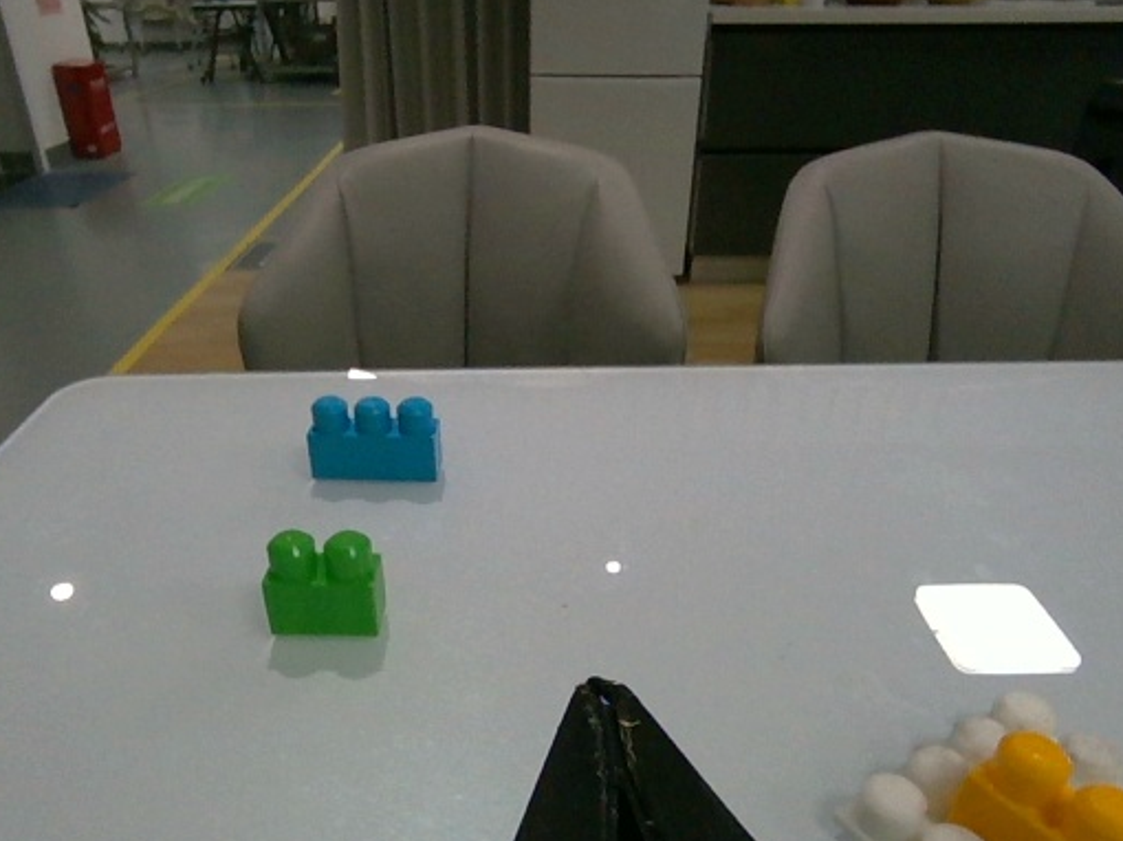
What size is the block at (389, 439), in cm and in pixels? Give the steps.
Real size ~ 9.9 cm
Edges: (307, 439), (439, 439)
Size in the image = 439 - 307 = 132 px
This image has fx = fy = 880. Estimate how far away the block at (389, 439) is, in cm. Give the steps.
Distance = focal length * real size / size in the image = 880 * 9.9 / 132 = 66.0 cm
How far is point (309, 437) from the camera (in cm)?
65.2
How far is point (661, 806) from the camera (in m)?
0.077
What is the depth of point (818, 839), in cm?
39.4
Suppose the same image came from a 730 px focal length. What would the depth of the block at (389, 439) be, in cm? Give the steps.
Distance = focal length * real size / size in the image = 730 * 9.9 / 132 = 54.8 cm
